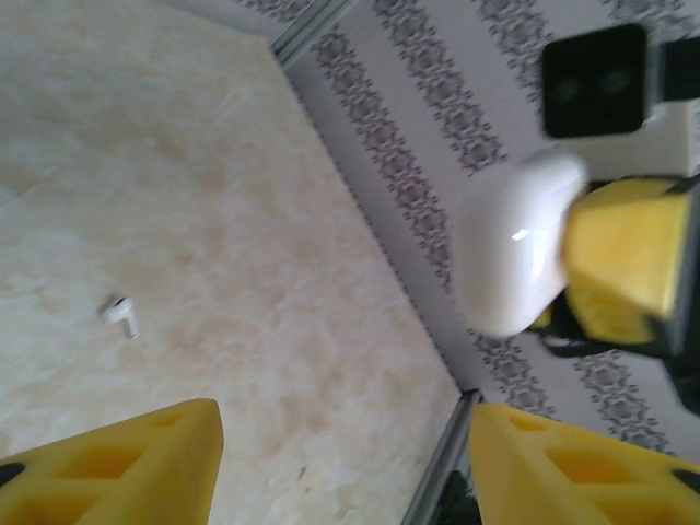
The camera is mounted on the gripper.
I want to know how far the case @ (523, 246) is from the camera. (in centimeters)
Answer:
The estimated depth of the case @ (523, 246) from the camera is 10.1 centimeters.
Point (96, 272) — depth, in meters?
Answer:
From where the picture was taken, point (96, 272) is about 0.335 meters away.
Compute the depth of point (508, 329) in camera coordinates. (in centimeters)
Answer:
Point (508, 329) lies at roughly 11.0 centimeters from the camera.
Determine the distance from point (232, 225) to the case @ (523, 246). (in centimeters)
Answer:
Between point (232, 225) and the case @ (523, 246), the distance is 41.5 centimeters.
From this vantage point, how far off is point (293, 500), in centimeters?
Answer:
Point (293, 500) has a depth from the camera of 38.3 centimeters.
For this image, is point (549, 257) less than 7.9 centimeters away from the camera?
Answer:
no
